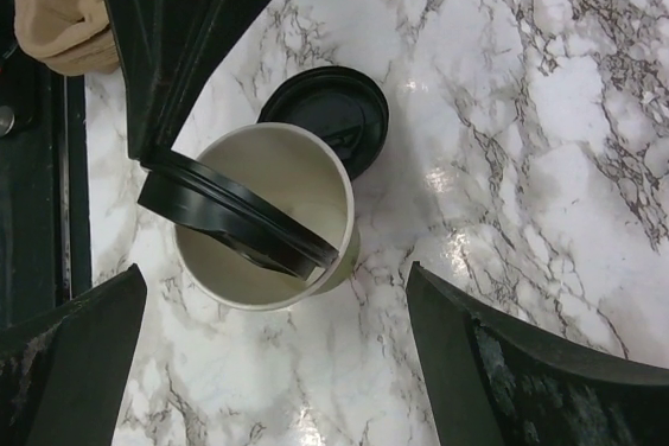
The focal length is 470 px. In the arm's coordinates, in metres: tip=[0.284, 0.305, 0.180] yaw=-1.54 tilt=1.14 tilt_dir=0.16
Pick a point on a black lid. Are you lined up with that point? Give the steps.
Black lid: at (183, 190)
Where the gripper would land if lowered straight down: (350, 311)
Error right in the image ≈ -0.033 m
Error up in the image ≈ 0.033 m
Image right, in the arm's axes = (cos(yaw), sin(yaw)) = (cos(-1.54), sin(-1.54)) = (0.031, -1.000)
Image up, in the arm's axes = (-sin(yaw), cos(yaw)) = (1.000, 0.031)
Move = error right * image right + error up * image up = -0.033 * (0.031, -1.000) + 0.033 * (1.000, 0.031) = (0.032, 0.034) m
Target = tip + move = (0.284, 0.305) + (0.032, 0.034) = (0.316, 0.339) m
Distance to move = sqrt(0.032^2 + 0.034^2) = 0.047 m
Lined up (within 0.02 m)? 0.047 >= 0.02, so no
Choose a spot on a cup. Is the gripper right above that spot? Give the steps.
Cup: at (287, 148)
Where the gripper would land if lowered straight down: (350, 311)
Error right in the image ≈ -0.013 m
Error up in the image ≈ 0.072 m
Image right, in the arm's axes = (cos(yaw), sin(yaw)) = (cos(-1.54), sin(-1.54)) = (0.031, -1.000)
Image up, in the arm's axes = (-sin(yaw), cos(yaw)) = (1.000, 0.031)
Move = error right * image right + error up * image up = -0.013 * (0.031, -1.000) + 0.072 * (1.000, 0.031) = (0.072, 0.015) m
Target = tip + move = (0.284, 0.305) + (0.072, 0.015) = (0.356, 0.320) m
Distance to move = sqrt(0.072^2 + 0.015^2) = 0.074 m
Lined up (within 0.02 m)? 0.074 >= 0.02, so no
